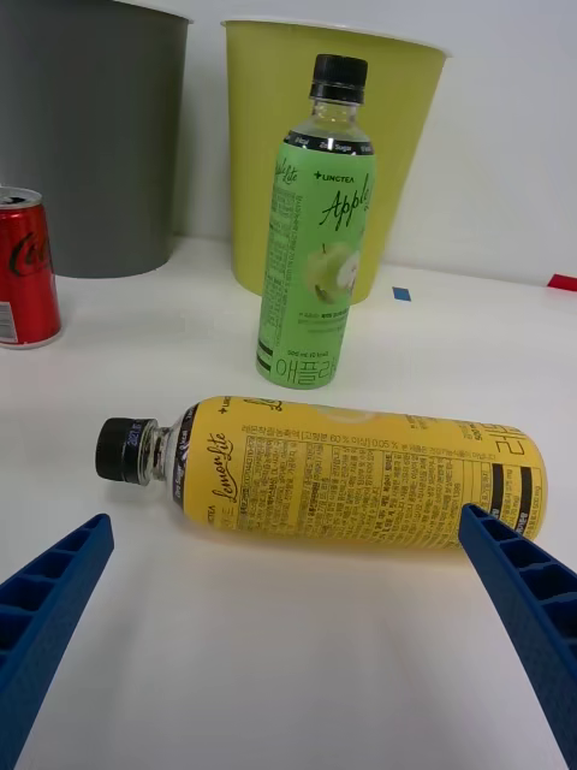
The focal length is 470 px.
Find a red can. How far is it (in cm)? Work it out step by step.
Location: (25, 283)
Opposite edges: (30, 190), (30, 344)
Span in the image = 344 − 190 = 154 px
Physical span ≈ 11.1 cm
Distance from the camera = focal length × physical span / span in the image = 470 × 11.1 / 154 = 33.9 cm
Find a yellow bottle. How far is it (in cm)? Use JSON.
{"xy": [350, 474], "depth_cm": 20.4}
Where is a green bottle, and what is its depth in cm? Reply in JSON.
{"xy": [316, 253], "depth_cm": 29.2}
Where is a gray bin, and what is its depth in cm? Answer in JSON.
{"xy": [95, 132], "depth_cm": 40.8}
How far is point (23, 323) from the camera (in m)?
0.342
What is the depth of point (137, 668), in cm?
17.9
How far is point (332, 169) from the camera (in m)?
0.267
